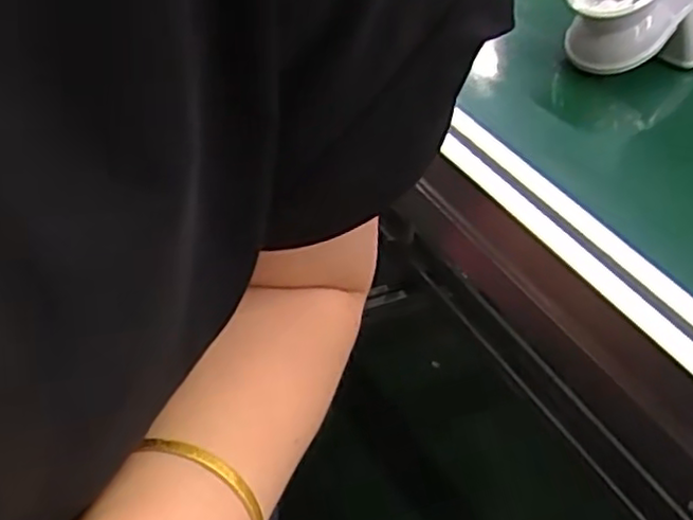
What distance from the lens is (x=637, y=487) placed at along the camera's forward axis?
340 millimetres

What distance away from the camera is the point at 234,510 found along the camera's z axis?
233 millimetres

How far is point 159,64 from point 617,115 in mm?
462

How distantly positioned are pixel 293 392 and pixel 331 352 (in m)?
0.039

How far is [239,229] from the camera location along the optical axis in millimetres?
236

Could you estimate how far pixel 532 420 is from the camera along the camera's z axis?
40.1 centimetres

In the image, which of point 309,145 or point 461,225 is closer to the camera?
point 309,145

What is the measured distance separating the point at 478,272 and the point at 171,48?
0.279 metres

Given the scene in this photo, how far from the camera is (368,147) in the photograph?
0.241 metres

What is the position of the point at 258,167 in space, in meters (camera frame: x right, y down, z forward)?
(-0.027, -0.028, 0.227)

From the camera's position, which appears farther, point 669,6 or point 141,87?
point 669,6

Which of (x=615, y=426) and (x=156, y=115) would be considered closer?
(x=156, y=115)

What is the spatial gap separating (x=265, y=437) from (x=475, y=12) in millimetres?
166

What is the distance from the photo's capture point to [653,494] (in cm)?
33.1

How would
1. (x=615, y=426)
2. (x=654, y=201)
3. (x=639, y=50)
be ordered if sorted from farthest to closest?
(x=654, y=201), (x=639, y=50), (x=615, y=426)

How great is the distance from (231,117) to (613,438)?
0.248 meters

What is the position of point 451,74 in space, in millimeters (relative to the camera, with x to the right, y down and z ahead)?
(35, -61, 248)

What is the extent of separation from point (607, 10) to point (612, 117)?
92mm

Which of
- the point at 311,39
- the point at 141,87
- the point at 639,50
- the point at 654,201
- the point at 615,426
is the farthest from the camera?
the point at 654,201

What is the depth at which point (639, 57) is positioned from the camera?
502mm

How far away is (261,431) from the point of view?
0.891 ft

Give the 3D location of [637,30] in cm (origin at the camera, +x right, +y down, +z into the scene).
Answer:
(19.9, -15.7, 51.5)

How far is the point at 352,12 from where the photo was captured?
21.5 cm
